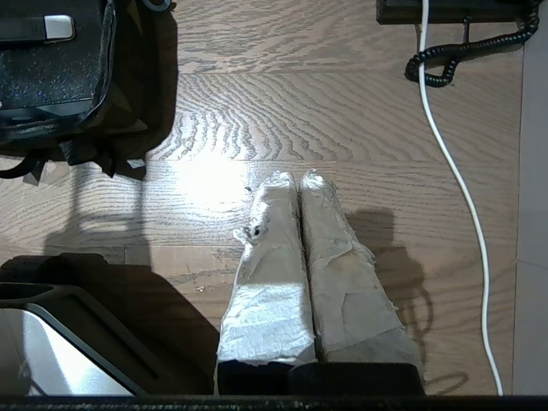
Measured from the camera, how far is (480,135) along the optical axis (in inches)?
22.61

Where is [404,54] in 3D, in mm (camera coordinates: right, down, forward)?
(198, -230, 572)

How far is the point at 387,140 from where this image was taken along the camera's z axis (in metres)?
0.58

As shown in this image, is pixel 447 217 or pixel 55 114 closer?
pixel 55 114

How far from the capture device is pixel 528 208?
1.827 feet

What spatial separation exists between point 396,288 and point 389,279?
19 mm

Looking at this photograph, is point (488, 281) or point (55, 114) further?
point (488, 281)

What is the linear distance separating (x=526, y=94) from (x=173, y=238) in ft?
1.89

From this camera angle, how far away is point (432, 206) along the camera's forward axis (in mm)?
582

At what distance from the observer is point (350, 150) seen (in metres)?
0.58

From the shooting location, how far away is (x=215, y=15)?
57.2cm

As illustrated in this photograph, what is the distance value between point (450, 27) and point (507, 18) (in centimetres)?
7.7

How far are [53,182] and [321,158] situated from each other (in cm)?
42.6

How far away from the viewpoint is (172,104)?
57.9cm

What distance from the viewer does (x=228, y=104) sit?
578 mm

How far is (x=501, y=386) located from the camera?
0.61 metres

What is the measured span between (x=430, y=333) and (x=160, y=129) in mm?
535

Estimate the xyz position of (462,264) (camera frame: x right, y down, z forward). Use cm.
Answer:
(29.4, 9.3, 58.8)

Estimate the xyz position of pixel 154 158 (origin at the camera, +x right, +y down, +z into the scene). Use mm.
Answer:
(-187, -73, 583)

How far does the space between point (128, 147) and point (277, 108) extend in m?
0.24

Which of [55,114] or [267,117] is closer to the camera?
[55,114]
